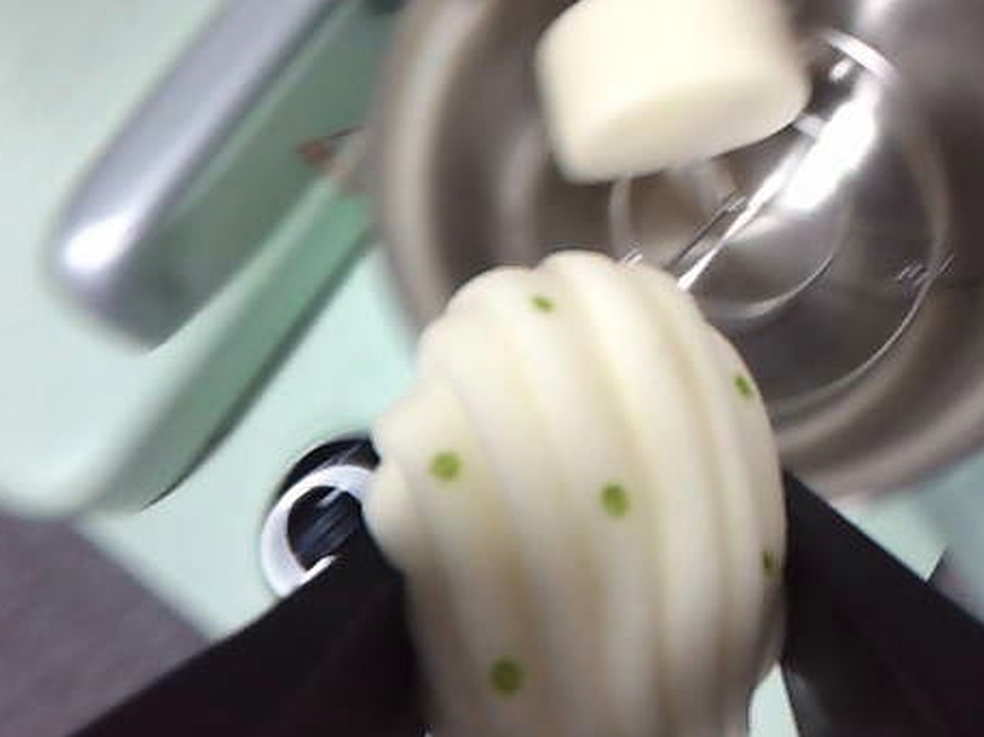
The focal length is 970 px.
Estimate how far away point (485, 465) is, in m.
0.093
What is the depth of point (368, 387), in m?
0.279
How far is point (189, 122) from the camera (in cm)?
22.7
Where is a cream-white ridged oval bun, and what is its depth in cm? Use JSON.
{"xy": [574, 506], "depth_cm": 9.0}
